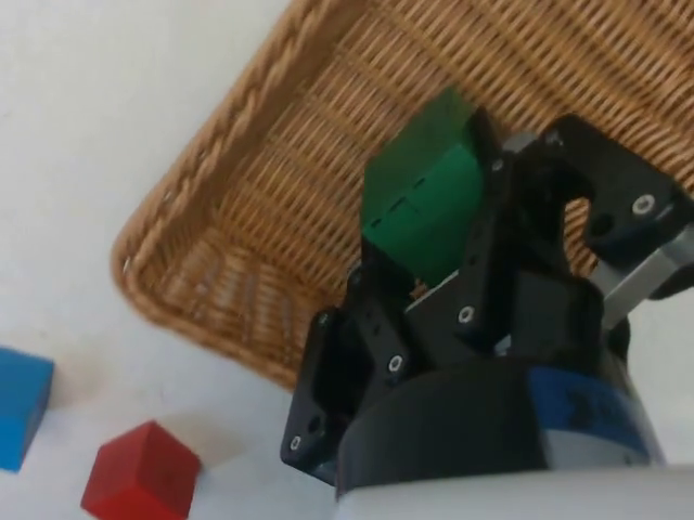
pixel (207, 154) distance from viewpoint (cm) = 26.3
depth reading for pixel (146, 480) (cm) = 41.5
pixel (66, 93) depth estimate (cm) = 31.5
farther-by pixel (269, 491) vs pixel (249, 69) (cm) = 24.7
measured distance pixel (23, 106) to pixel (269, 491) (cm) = 31.3
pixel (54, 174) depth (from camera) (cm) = 33.9
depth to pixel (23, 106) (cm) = 31.8
